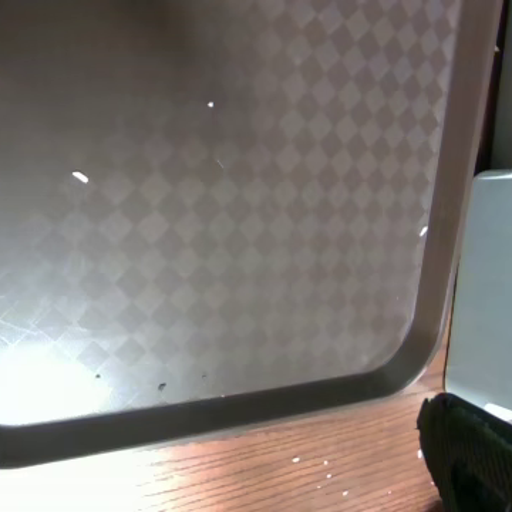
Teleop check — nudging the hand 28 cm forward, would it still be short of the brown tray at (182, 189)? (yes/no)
No.
